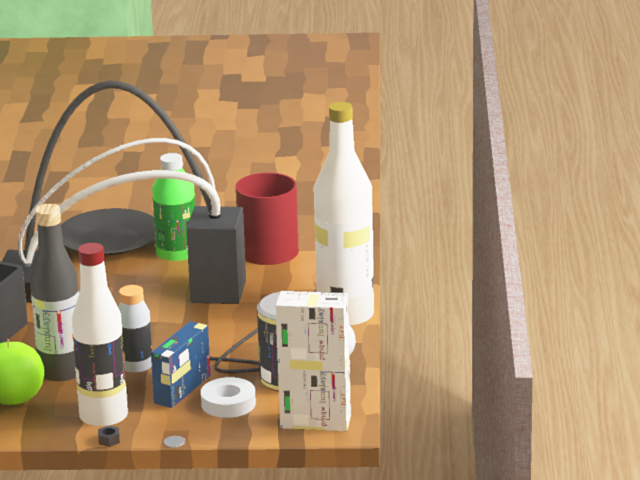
Input: Give me the depth of the box at (180, 364). Measure in metres.
Output: 2.90
Input: How far off is the nut at (108, 436) from whoever took this picture in metres?
Output: 2.82
Input: Pick the farther one: pixel (214, 154) or pixel (104, 381).
Output: pixel (214, 154)
Input: What is the depth value of the bottle at (98, 344) in metres?
Output: 2.82
Input: Between pixel (218, 223) and the nut at (108, 436), what's the distance in metres?
Output: 0.41
